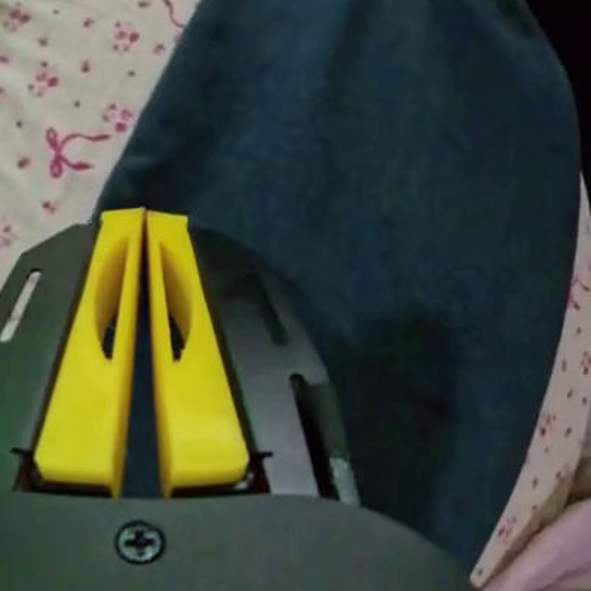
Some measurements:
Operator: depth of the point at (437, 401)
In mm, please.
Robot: About 216 mm.
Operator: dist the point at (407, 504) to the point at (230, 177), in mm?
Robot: About 187 mm.
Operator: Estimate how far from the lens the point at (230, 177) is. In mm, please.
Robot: About 186 mm.
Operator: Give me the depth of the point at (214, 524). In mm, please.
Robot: About 54 mm.
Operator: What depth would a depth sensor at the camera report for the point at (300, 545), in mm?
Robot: About 56 mm.
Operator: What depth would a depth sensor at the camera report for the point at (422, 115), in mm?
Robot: About 228 mm.
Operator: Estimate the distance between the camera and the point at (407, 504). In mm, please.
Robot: About 210 mm.
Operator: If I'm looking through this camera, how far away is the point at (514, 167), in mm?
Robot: About 250 mm.
